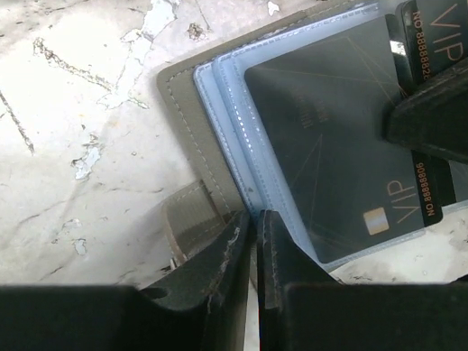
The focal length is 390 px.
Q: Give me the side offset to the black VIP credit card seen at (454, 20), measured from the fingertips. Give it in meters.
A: Estimate: 0.069 meters to the right.
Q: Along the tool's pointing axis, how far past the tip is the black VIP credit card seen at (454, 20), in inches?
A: About 1.7 inches along the axis.
